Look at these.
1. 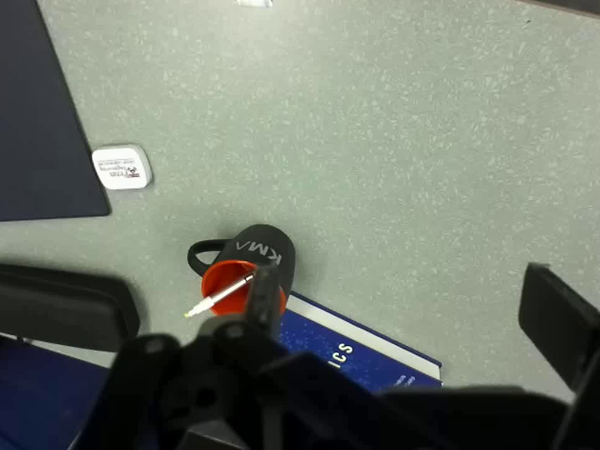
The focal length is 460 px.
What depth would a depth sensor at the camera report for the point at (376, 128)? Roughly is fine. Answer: 17 inches or so.
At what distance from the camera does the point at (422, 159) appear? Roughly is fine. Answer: Around 17 inches.
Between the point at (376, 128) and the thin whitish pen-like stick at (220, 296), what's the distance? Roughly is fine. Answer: roughly 9 inches
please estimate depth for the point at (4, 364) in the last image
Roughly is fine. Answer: Estimated at 61 inches.
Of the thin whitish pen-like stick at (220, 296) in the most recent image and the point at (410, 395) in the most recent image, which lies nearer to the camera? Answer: The point at (410, 395) in the most recent image, it seems.
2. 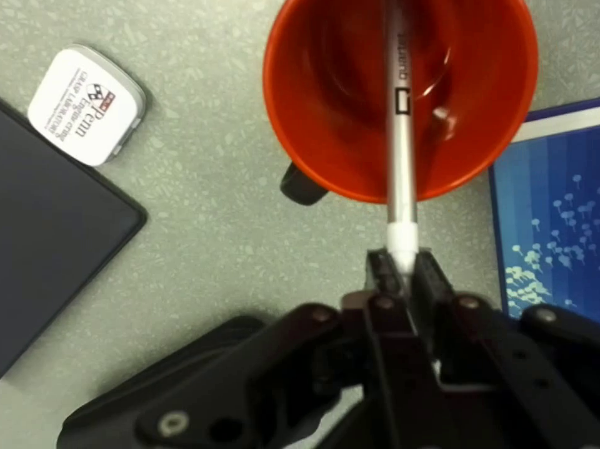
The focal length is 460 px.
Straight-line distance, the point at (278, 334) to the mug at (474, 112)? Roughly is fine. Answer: About 5 inches.
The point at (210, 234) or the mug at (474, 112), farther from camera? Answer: The point at (210, 234) is further.
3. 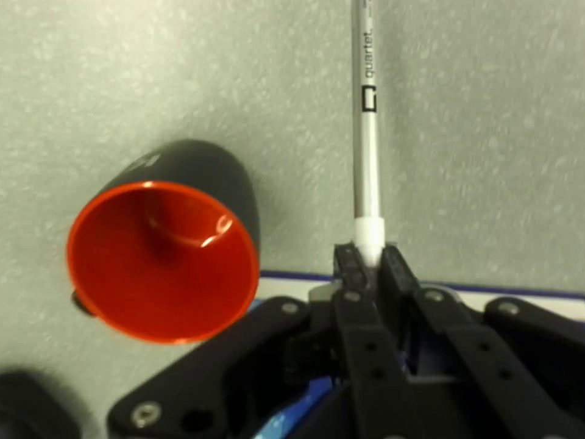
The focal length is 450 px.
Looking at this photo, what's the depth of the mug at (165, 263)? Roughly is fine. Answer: Depth: 11 inches.
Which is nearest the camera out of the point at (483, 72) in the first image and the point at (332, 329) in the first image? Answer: The point at (483, 72) in the first image, it seems.
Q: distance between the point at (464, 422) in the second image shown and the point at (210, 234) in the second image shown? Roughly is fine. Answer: About 9 inches.
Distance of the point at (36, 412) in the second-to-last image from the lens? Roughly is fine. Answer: Close to 18 inches.
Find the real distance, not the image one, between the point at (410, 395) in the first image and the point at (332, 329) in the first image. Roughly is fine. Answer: Straight line: 18 inches.
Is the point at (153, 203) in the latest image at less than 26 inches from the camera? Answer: Yes
